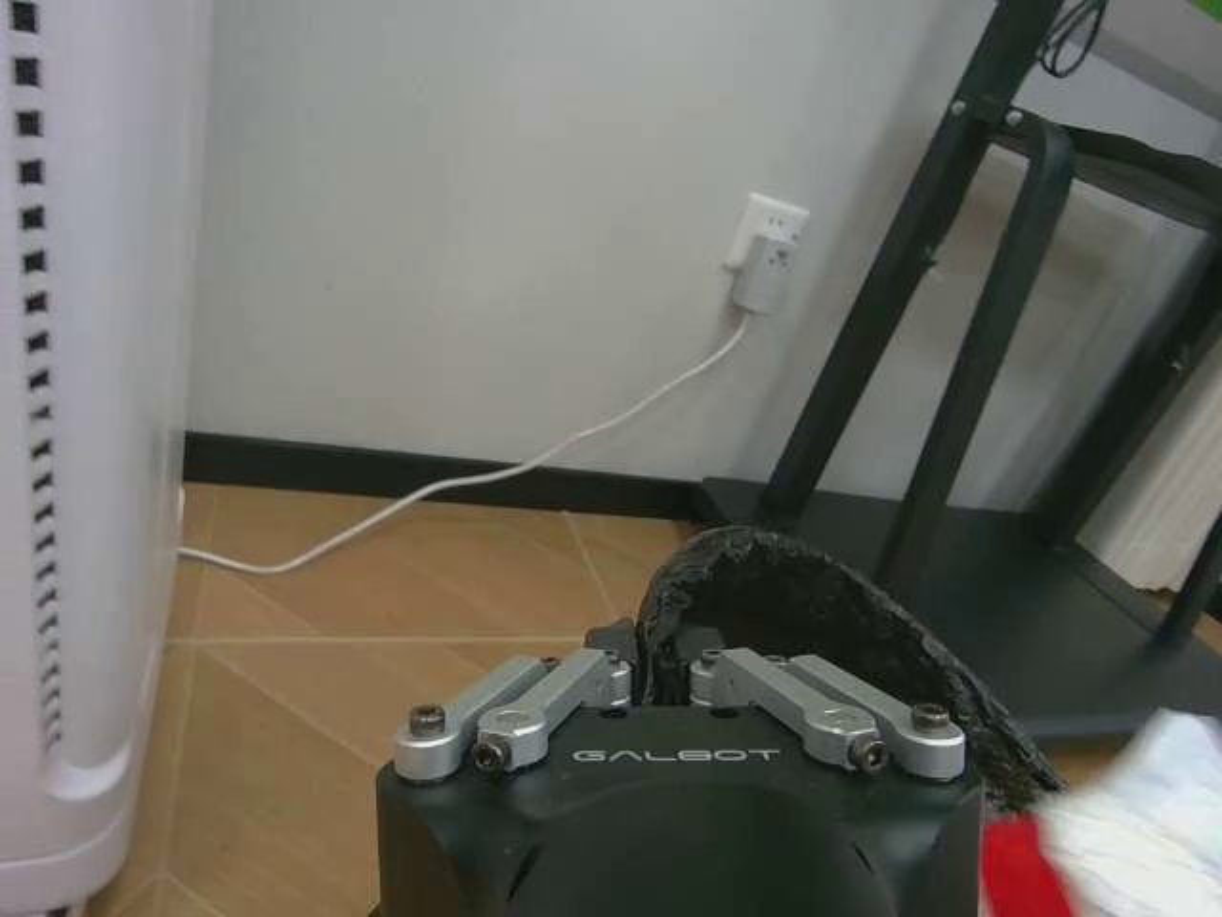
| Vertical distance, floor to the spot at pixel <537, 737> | 38.8 cm |
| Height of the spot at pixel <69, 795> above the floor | 14.4 cm |
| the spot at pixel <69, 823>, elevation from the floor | 12.5 cm |
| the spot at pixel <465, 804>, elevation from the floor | 38.3 cm |
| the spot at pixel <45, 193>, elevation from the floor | 41.8 cm |
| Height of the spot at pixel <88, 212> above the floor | 41.3 cm |
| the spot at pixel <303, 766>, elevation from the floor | 0.0 cm |
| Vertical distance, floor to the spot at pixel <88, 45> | 46.1 cm |
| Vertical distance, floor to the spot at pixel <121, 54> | 46.0 cm |
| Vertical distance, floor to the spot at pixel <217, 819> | 0.0 cm |
